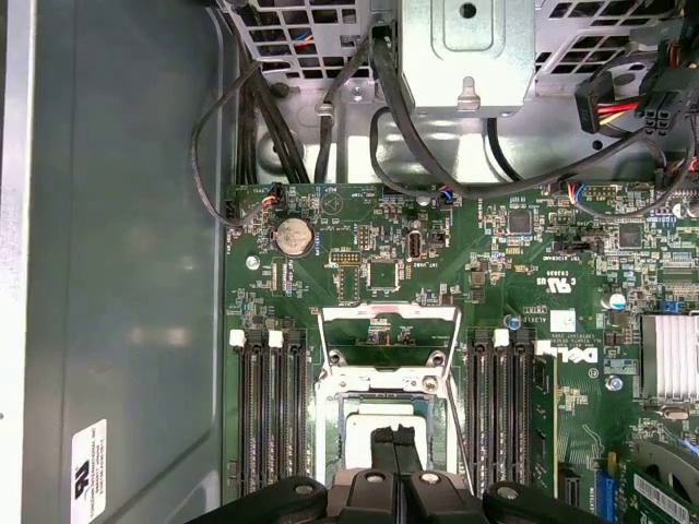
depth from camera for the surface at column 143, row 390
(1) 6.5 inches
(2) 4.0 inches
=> (1)
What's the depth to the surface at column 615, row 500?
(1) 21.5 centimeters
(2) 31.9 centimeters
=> (1)
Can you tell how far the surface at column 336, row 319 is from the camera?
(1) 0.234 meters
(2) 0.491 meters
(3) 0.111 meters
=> (1)
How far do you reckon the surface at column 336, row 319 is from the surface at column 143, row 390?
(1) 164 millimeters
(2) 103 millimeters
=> (2)
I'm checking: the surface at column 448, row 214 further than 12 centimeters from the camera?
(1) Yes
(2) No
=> (1)
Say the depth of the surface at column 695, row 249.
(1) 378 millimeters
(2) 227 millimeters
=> (2)
